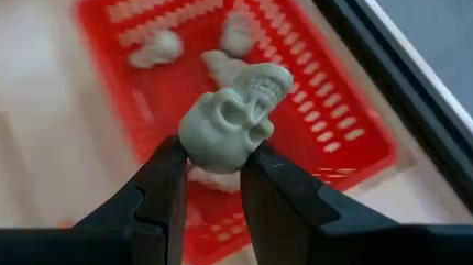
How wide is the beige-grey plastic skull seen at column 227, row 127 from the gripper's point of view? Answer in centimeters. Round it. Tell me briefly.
Around 2 cm, I'd say.
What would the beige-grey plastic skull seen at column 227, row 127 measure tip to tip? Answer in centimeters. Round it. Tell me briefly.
Probably 4 cm.
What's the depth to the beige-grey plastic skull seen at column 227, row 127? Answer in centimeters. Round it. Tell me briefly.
I'd say 10 cm.
